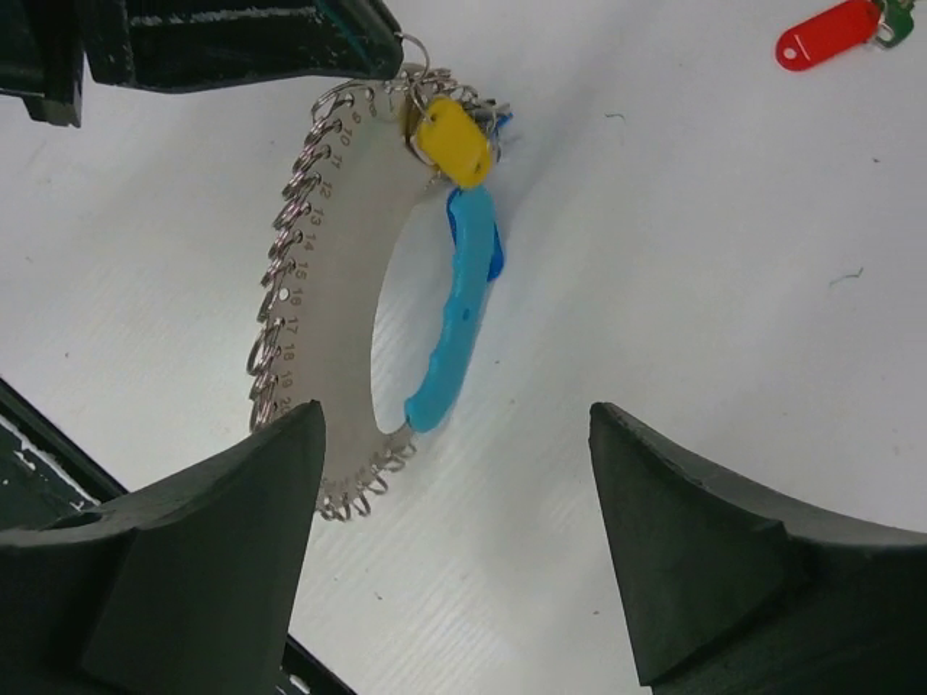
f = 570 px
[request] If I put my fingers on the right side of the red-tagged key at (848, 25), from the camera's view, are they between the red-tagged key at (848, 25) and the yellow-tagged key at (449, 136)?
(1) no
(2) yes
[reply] (1) no
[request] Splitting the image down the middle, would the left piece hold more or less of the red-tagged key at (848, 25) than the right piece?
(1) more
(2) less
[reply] (2) less
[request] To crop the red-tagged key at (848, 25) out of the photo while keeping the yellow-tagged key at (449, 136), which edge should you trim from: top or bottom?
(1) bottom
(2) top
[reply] (2) top
